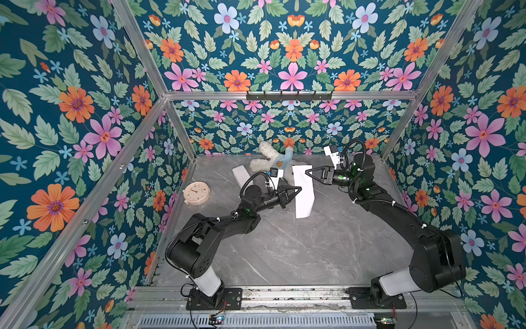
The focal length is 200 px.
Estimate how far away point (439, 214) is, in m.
0.853
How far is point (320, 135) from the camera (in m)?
1.158
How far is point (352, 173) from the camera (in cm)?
65.8
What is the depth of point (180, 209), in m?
1.023
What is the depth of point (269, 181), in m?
0.744
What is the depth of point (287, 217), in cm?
97.0
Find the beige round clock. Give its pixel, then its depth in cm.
(195, 193), 102.3 cm
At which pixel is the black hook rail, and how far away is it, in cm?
(264, 97), 93.5 cm
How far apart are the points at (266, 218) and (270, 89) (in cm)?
61.0
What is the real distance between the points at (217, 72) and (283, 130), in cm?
43.9
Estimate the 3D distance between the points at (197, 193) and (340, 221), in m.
0.723
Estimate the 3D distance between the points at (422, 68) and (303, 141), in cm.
62.9
